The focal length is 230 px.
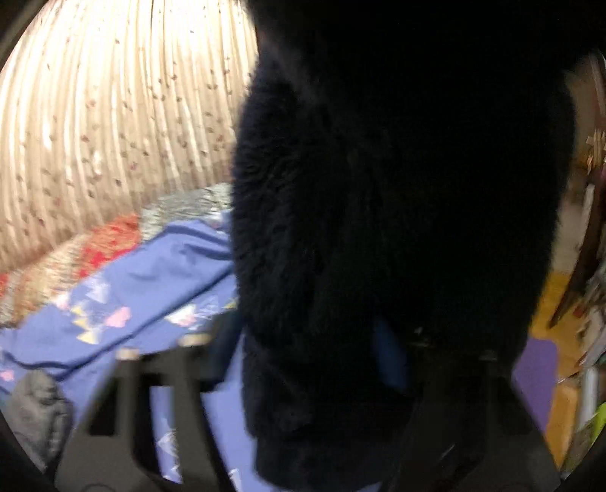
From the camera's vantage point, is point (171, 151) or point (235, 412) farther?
point (171, 151)

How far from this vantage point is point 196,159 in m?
1.19

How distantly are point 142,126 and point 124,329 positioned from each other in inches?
40.40

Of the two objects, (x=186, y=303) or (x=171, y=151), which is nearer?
(x=186, y=303)

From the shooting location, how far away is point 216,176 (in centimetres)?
131.6

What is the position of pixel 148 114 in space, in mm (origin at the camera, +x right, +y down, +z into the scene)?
(-827, -667, 883)

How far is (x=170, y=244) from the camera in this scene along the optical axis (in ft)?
1.87

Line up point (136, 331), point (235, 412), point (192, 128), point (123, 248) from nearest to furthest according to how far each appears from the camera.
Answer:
point (235, 412) → point (136, 331) → point (123, 248) → point (192, 128)

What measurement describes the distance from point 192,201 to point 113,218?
64.1cm

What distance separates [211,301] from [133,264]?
24.9cm

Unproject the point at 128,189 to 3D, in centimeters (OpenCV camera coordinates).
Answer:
(-92.6, -27.0, 94.1)

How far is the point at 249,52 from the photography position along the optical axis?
113.1cm

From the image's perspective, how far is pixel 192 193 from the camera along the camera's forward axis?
803mm

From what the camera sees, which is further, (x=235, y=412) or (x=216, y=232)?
(x=216, y=232)

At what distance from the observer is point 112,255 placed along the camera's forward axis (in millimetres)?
520

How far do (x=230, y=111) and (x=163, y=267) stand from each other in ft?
3.63

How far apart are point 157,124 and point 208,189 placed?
0.61m

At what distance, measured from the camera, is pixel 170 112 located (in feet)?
3.18

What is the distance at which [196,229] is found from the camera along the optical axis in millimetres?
596

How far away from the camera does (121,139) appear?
32.44 inches

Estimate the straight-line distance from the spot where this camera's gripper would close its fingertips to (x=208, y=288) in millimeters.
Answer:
518

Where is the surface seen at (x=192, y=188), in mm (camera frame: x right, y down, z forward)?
(-665, -306, 1226)

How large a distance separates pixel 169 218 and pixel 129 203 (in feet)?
1.91

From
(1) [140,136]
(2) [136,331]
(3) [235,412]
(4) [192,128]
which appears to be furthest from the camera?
(4) [192,128]

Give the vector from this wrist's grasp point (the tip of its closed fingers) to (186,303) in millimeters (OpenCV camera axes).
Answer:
(-305, 126, 395)

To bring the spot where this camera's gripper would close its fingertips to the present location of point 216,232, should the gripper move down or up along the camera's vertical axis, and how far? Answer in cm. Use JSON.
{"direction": "up", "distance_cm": 5.8}
